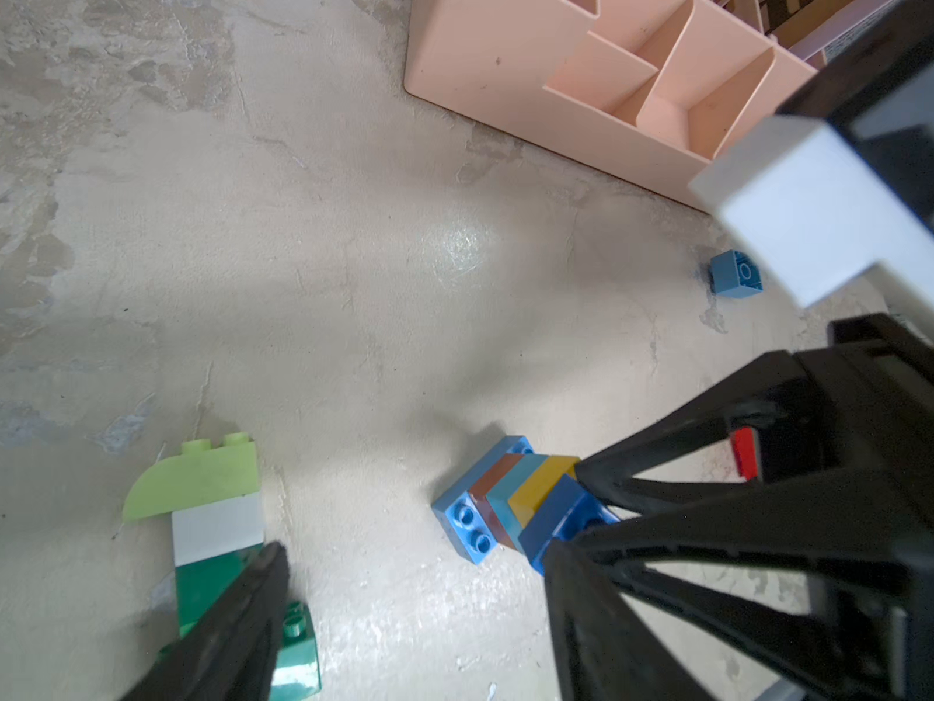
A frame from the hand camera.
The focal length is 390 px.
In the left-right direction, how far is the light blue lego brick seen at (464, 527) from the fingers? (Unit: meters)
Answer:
Right by 0.020 meters.
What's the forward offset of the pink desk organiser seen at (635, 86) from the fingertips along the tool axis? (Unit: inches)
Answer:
Approximately 9.6 inches.
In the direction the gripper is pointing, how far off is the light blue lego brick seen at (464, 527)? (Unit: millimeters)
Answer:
Approximately 76 millimeters.
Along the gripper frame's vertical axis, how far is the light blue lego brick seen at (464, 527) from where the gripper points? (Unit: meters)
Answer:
Down by 0.082 meters.
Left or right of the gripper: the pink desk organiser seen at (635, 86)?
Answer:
Right.
